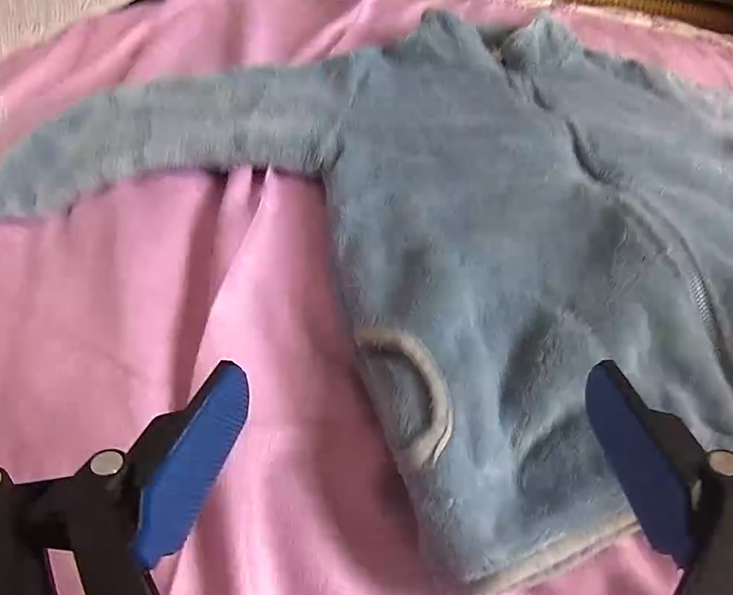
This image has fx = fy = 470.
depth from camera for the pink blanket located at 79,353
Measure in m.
about 0.193 meters

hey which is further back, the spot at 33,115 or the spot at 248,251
the spot at 33,115

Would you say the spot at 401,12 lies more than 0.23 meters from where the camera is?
yes

